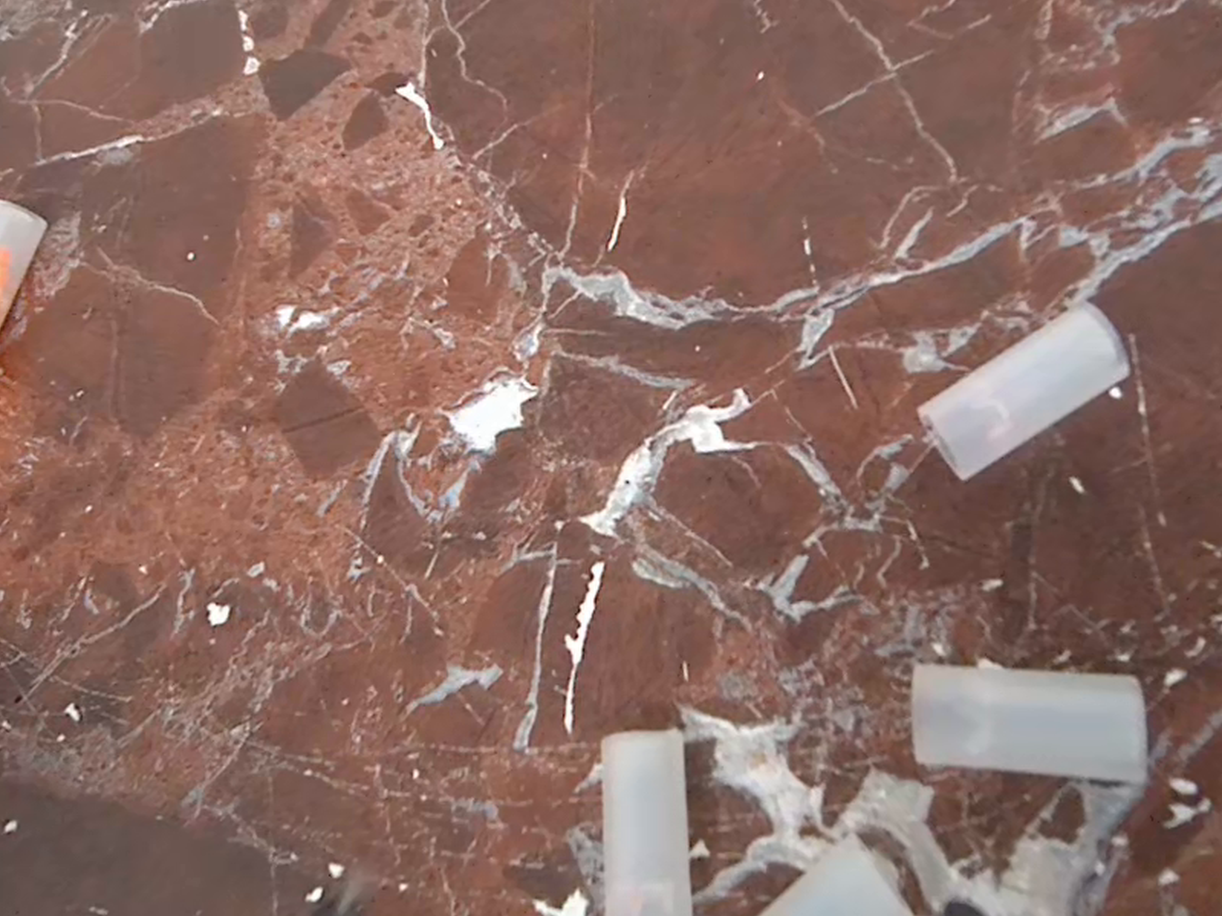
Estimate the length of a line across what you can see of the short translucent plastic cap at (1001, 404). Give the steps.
Physical size ≈ 3.7 cm
Opposite edges: (938, 445), (1116, 332)
Size in the image = √((1116 - 938)² + (445 - 332)²) = 211 px
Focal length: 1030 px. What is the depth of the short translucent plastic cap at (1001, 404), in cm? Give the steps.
Depth = focal length · physical size / size in the image = 1030 · 3.7 / 211 = 18.1 cm
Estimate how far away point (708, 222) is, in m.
0.239
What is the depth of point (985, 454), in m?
0.192
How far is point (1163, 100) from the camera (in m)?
0.215
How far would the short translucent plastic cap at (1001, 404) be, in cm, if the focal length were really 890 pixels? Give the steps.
Depth = focal length · physical size / size in the image = 890 · 3.7 / 211 = 15.6 cm
